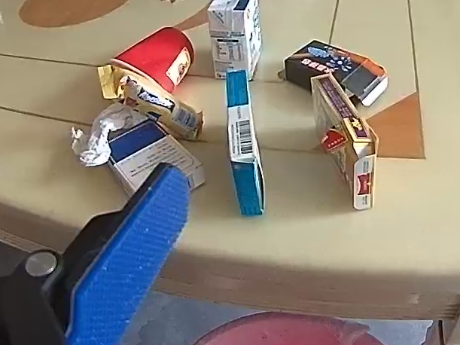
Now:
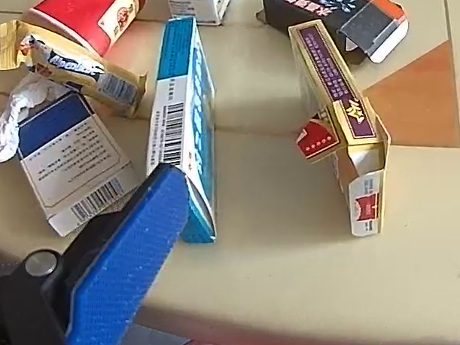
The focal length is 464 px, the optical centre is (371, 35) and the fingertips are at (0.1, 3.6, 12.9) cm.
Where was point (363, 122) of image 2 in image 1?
[362, 131]
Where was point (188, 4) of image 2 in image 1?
[229, 63]
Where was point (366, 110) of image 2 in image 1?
[363, 125]
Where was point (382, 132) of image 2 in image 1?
[374, 137]
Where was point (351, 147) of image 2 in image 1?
[355, 143]
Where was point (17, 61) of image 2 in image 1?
[117, 93]
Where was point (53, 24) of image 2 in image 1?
[135, 71]
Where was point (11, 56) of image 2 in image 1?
[112, 89]
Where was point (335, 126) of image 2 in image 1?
[345, 131]
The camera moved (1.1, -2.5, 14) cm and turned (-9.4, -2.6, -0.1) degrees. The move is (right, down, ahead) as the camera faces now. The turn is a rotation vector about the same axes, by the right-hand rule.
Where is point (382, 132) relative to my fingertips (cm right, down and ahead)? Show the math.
Match in image 1: (374, 137)
Lens distortion: small
Corrected for the turn = (374, 137) rotated by (9.4, 2.6, 0.1) degrees = (395, 59)
Disparity in y = 59 - 132 = -73 px
Pixels from centre = 59 - 35 = 24 px
Depth = (focal length * move down - pixels from centre * move ahead) / disparity = (464 * (-2.5) - 24 * 14) / (-73) = (-1160 - 336) / (-73) = -1496 / (-73) = 20.5 cm
Right of the camera = (x - centre x) * depth / focal length = (382 - 371) * 20.5 / 464 = 0.5 cm
Down from the camera = (y - centre y) * depth / focal length = (132 - 35) * 20.5 / 464 = 4.3 cm
Offset = (right, down, depth) - fingertips = (0.5, 4.3, 20.5) - (0.1, 3.6, 12.9) = (0.4, 0.7, 7.6) cm
Between the fingers? no
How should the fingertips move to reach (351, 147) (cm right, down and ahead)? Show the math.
Match in image 1: (355, 143)
Lens distortion: small
Corrected for the turn = (355, 143) rotated by (9.4, 2.6, 0.1) degrees = (376, 65)
Disparity in y = 65 - 147 = -82 px
Pixels from centre = 65 - 35 = 30 px
Depth = (focal length * move down - pixels from centre * move ahead) / disparity = (464 * (-2.5) - 30 * 14) / (-82) = (-1160 - 420) / (-82) = -1580 / (-82) = 19.3 cm
Right of the camera = (x - centre x) * depth / focal length = (351 - 371) * 19.3 / 464 = -0.8 cm
Down from the camera = (y - centre y) * depth / focal length = (147 - 35) * 19.3 / 464 = 4.7 cm
Offset = (right, down, depth) - fingertips = (-0.8, 4.7, 19.3) - (0.1, 3.6, 12.9) = (-0.9, 1.1, 6.4) cm
Between the fingers? no
